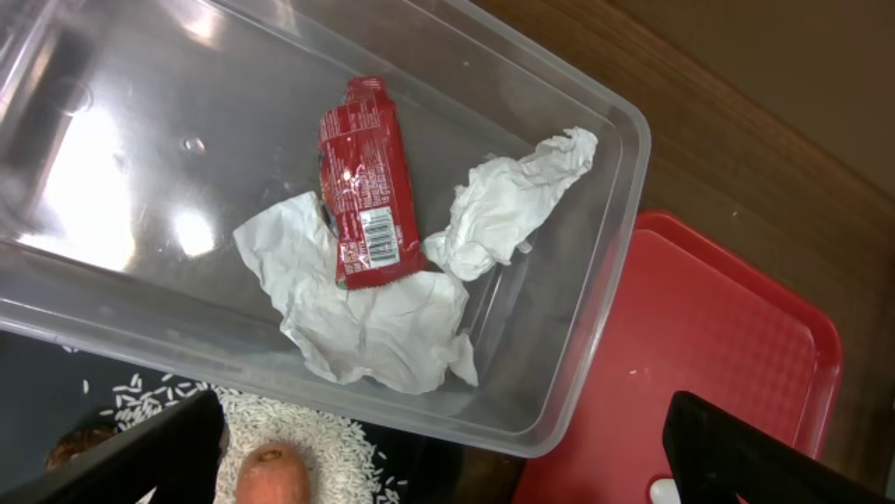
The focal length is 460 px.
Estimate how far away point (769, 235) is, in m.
0.423
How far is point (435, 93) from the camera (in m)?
0.294
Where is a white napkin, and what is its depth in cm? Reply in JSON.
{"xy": [378, 333], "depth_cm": 26.0}
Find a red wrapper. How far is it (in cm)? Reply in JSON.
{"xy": [365, 175], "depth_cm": 24.9}
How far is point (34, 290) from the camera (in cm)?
22.5
